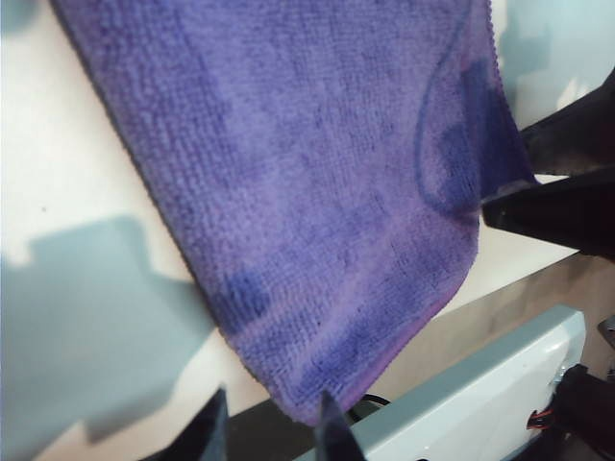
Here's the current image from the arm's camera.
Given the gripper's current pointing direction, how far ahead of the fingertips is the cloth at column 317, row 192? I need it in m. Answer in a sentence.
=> The remaining forward travel before the fingers are even with the cloth at column 317, row 192 is 0.067 m.
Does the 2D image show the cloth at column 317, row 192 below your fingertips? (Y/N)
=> N.
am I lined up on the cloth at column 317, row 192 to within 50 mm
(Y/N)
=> Y
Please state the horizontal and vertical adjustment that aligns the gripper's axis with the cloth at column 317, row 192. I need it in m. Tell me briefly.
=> It's 0.009 m to the right and 0.021 m up.
